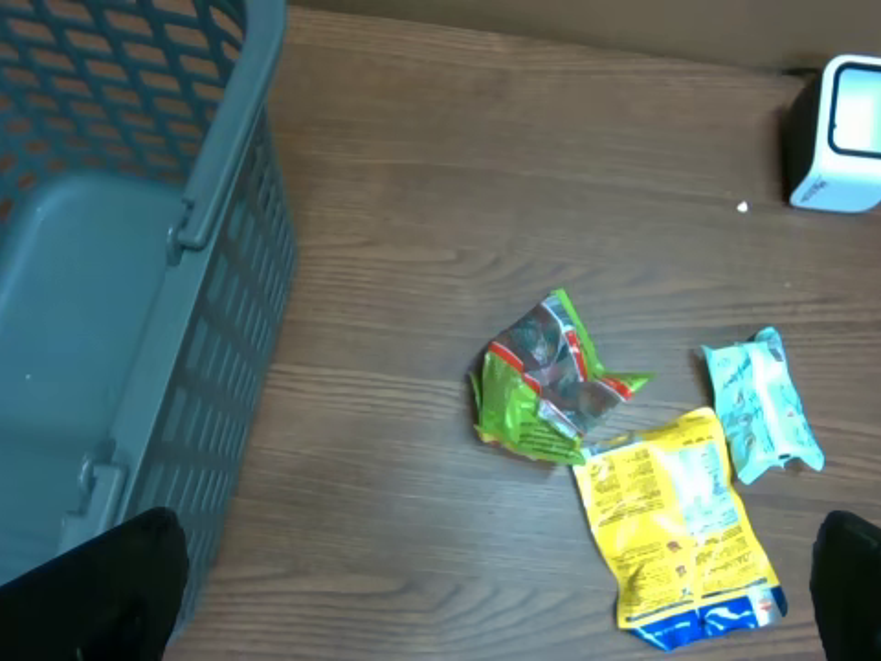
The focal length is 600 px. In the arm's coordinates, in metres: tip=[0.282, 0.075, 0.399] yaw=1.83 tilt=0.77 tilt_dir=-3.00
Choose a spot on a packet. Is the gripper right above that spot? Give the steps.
Packet: pixel (681, 551)
Where the gripper would land: (435, 523)
Offset right in the picture ≈ 0.197 m
Offset up in the picture ≈ -0.020 m
Picture right, in the arm's axes = (cos(yaw), sin(yaw)) = (cos(1.83), sin(1.83)) = (-0.256, 0.967)
Picture up, in the arm's axes = (-sin(yaw), cos(yaw)) = (-0.967, -0.256)
Move = offset right × picture right + offset up × picture up = 0.197 × (-0.256, 0.967) + (-0.020) × (-0.967, -0.256) = (-0.031, 0.196) m
Target = tip + move = (0.282, 0.075) + (-0.031, 0.196) = (0.251, 0.271) m
Distance to move = √((-0.031)² + 0.196²) = 0.198 m
Lined up (within 0.02 m)? 0.198 ≥ 0.02, so no
